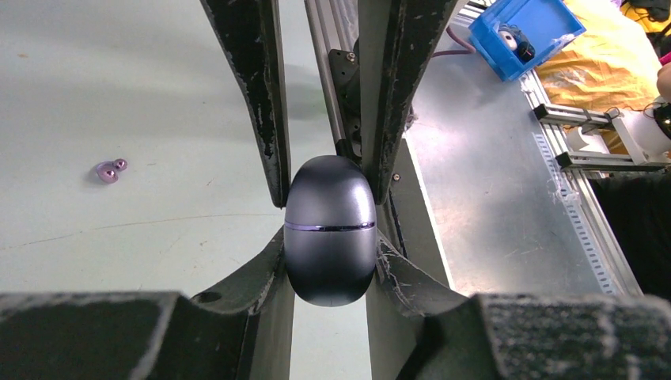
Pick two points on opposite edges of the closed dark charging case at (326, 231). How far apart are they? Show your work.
Real span ≈ 2.8 cm
Endpoints: (283, 231), (377, 231)
Span in the image = 377 - 283 = 94 px
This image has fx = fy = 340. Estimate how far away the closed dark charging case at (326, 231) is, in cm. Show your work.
Depth = focal length * real span / span in the image = 340 * 2.8 / 94 = 10.1 cm
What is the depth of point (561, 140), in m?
0.750
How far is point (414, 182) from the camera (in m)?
0.516
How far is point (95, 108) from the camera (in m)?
0.373
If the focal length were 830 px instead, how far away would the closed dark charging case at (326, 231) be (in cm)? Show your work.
Depth = focal length * real span / span in the image = 830 * 2.8 / 94 = 24.7 cm
